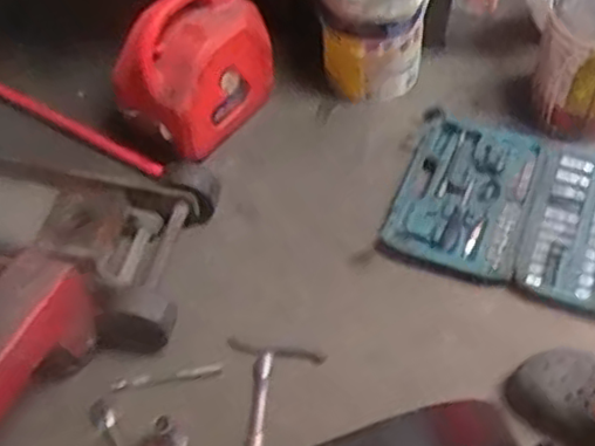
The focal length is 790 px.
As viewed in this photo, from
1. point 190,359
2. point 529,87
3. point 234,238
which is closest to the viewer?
point 190,359

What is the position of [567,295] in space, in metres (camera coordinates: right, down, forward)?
(0.375, 0.101, 1.072)

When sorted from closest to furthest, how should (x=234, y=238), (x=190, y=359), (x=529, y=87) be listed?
(x=190, y=359)
(x=234, y=238)
(x=529, y=87)

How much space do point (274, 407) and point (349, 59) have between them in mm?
563

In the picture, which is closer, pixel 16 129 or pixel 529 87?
pixel 16 129

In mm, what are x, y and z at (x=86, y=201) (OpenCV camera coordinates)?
(-285, -28, 1098)

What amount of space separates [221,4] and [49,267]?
18.44 inches

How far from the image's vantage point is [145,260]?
1.159 metres

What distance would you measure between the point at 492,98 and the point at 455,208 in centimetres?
27.1

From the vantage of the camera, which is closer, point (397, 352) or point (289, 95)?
point (397, 352)

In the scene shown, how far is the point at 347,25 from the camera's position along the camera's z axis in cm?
122.3

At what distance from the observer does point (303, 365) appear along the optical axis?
1.024m

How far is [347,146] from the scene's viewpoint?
50.72 inches

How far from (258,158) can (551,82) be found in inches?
18.80

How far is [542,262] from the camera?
1108mm

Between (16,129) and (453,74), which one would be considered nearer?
(16,129)

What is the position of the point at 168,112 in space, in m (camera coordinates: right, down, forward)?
(-0.191, -0.163, 1.197)

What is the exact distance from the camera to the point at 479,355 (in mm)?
1029

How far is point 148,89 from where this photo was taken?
1167mm

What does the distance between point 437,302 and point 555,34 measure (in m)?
0.465

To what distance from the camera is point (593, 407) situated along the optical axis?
0.899 m

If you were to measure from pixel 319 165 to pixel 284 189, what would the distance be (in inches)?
3.21

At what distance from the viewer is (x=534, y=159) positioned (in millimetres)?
1214
